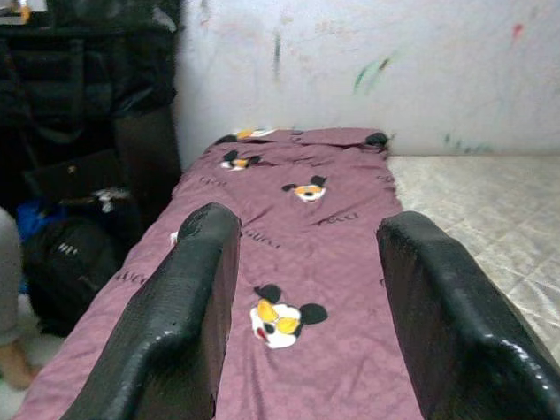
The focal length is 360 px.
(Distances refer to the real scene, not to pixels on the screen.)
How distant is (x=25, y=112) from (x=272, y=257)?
769 millimetres

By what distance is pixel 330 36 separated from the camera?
114.7 cm

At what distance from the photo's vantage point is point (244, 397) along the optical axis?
0.482m

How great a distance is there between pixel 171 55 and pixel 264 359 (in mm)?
912

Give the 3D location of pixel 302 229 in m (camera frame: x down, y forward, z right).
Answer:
(0.045, 0.833, 0.050)

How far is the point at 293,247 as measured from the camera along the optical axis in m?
0.779

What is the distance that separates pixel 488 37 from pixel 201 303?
4.402ft

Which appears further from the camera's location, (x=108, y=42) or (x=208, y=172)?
(x=208, y=172)

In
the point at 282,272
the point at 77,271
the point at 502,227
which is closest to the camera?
the point at 282,272

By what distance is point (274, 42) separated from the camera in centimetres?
117.0

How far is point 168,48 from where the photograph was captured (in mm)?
1031

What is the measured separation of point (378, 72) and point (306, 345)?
0.950 m

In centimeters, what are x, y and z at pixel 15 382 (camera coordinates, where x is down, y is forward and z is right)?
(45.7, 96.4, -70.2)

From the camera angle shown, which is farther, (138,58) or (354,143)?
(354,143)

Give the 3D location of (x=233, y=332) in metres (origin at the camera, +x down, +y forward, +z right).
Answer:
(0.197, 0.579, -0.074)

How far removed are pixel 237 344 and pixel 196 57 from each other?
99.8 cm

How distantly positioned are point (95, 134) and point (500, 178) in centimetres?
117.0

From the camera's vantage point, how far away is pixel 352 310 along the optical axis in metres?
0.607

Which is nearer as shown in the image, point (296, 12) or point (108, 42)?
point (108, 42)

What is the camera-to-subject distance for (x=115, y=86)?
90.7cm

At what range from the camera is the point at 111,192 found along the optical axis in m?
1.078

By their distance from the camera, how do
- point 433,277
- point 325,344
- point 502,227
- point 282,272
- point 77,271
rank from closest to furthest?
point 433,277 → point 325,344 → point 282,272 → point 502,227 → point 77,271

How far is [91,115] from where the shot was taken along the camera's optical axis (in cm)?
92.9
